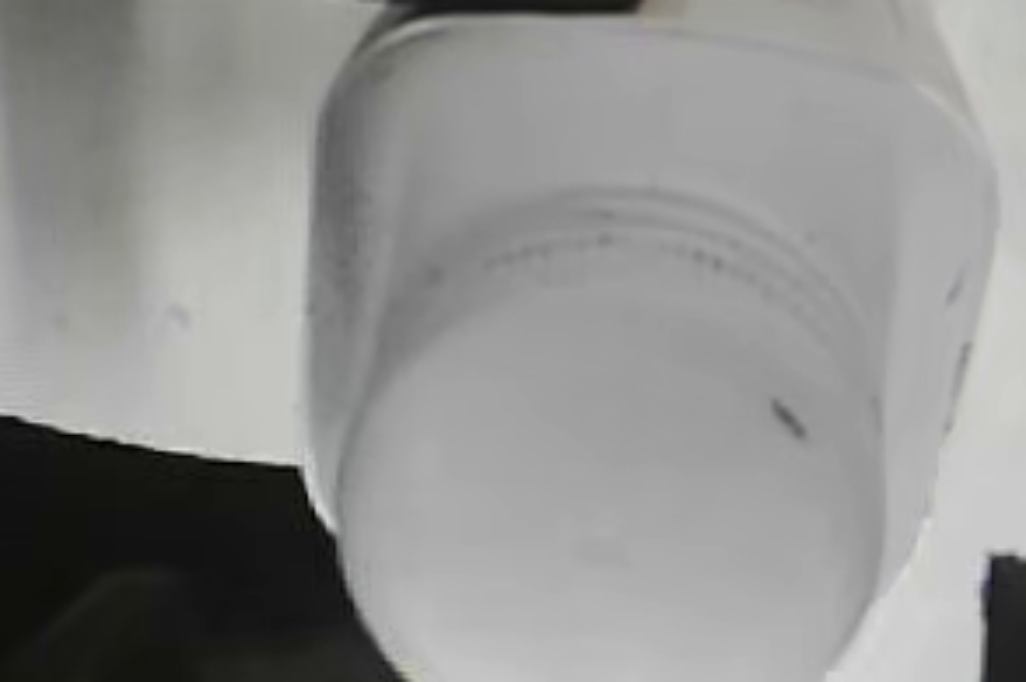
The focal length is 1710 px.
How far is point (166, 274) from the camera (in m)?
0.252
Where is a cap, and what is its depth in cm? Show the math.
Position in the image: (607, 519)
Edge pixels: (346, 458), (883, 511)
Span in the image = √((883 - 346)² + (511 - 458)²) = 540 px
Real span ≈ 3.8 cm
Distance = focal length · real span / span in the image = 1710 · 3.8 / 540 = 12.0 cm
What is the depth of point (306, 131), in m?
0.241
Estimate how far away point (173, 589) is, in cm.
11.2
